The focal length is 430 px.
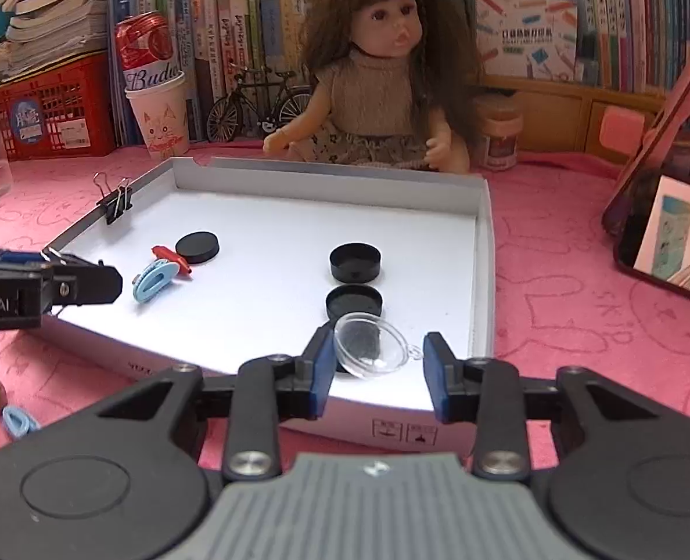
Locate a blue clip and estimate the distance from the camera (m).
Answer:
(153, 277), 0.271 m

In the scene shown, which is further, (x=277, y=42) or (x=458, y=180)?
(x=277, y=42)

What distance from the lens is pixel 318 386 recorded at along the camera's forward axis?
0.345ft

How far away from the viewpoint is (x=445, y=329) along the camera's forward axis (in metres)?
0.244

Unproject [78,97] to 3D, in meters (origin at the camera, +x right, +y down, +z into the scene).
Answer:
(-0.393, -0.250, 0.499)

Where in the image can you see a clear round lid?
(370, 342)

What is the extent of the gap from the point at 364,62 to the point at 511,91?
0.175 m

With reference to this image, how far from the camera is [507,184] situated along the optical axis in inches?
15.78

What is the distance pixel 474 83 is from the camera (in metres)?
0.392

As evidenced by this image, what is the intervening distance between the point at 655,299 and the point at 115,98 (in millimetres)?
673

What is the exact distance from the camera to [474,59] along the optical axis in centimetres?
38.4

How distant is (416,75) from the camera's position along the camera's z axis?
0.374 metres

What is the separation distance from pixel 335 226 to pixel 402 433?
0.201 m

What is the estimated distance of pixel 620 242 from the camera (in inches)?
10.77

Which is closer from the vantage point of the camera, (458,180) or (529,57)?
(458,180)

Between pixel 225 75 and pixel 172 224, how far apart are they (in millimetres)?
269

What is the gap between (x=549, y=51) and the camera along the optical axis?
0.392 m

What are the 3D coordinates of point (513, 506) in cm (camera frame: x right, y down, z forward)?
(2.1, 3.0, 4.8)

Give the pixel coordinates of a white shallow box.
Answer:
(485, 237)

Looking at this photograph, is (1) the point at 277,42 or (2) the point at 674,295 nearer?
(2) the point at 674,295
